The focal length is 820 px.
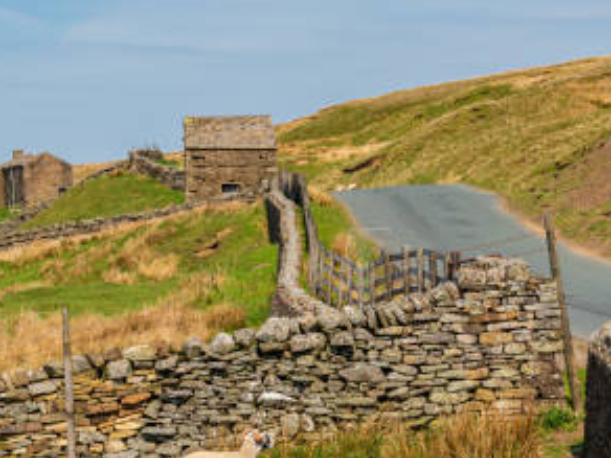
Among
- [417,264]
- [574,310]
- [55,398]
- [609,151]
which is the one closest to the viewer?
[55,398]

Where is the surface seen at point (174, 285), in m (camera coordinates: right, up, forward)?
(-4.12, -1.77, 25.50)

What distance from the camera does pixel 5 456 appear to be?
39.5ft

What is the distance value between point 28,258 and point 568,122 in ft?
130

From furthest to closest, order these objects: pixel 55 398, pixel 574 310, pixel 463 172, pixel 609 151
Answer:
pixel 463 172, pixel 609 151, pixel 574 310, pixel 55 398

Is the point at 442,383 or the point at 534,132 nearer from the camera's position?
the point at 442,383

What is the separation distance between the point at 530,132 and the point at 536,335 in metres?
46.7

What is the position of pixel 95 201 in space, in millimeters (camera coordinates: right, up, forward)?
(-12638, 1621, 48098)

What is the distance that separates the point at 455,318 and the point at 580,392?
216cm

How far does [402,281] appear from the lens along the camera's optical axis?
15560 millimetres

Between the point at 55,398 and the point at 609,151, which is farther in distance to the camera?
the point at 609,151

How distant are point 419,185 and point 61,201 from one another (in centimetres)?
2236

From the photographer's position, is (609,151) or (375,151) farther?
(375,151)

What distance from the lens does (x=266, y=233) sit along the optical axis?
30971 mm

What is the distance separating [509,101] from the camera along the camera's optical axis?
71902mm

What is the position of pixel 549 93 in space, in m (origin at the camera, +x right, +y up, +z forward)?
(19.81, 11.20, 68.74)

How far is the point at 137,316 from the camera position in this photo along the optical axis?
19931 mm

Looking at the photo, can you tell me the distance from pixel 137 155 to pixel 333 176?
2241cm

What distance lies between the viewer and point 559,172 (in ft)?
140

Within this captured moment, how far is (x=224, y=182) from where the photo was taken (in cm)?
4381

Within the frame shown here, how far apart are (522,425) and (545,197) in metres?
28.3

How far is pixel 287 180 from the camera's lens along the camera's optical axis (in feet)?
120

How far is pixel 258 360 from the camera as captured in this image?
12.5 metres
